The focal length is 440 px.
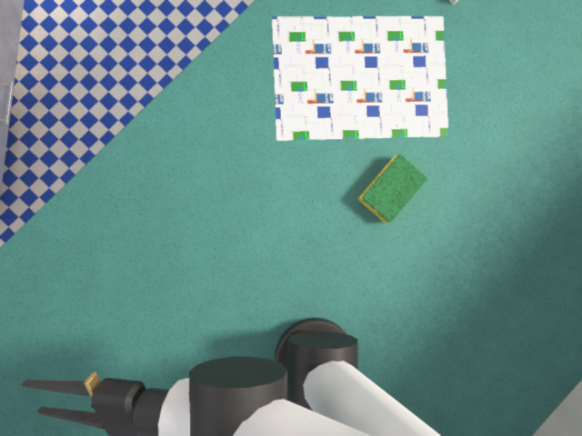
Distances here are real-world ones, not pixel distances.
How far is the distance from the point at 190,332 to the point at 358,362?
0.285 m

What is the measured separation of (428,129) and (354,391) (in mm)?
468

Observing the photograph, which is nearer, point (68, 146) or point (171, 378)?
point (171, 378)

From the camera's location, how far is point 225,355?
0.720m

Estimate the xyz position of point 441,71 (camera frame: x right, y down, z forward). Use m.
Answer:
(0.261, -0.254, 0.756)

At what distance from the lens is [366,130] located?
0.745 meters

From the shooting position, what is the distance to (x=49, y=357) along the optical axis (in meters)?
0.702

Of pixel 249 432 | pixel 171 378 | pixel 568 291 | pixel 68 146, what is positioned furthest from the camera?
pixel 68 146

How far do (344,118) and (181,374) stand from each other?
1.659ft

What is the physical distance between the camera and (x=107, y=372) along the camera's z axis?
0.707 meters

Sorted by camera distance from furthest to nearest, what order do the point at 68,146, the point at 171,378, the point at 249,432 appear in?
the point at 68,146 → the point at 171,378 → the point at 249,432

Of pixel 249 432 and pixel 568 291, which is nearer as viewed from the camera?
pixel 249 432

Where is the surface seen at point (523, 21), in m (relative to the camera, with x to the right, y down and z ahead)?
(0.409, -0.347, 0.768)

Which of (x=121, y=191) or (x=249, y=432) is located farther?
(x=121, y=191)

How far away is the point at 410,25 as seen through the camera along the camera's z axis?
2.474ft

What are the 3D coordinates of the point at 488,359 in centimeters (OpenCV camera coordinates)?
(34.0, 24.3, 75.0)

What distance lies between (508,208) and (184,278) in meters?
0.568

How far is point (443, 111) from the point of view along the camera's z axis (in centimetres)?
75.4

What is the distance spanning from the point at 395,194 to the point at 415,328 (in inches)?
9.13

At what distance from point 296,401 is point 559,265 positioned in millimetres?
518

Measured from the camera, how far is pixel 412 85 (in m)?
0.752

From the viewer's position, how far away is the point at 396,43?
0.752 m

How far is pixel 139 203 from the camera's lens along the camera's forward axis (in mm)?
717
